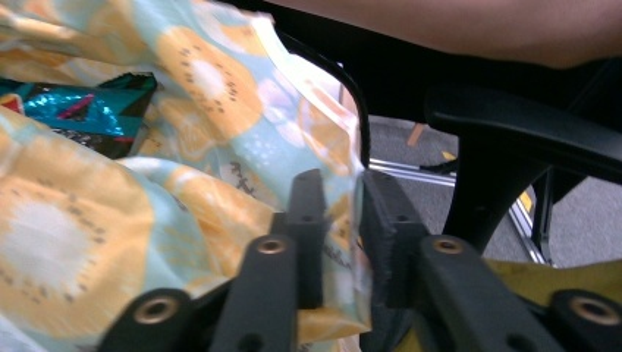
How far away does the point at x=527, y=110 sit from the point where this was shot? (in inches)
13.1 inches.
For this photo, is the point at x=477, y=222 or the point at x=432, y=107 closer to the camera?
The point at x=432, y=107.
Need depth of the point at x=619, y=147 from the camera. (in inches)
12.7 inches.
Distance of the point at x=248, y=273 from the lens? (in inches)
2.5 inches.
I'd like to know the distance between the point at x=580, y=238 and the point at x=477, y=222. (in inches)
47.0 inches.
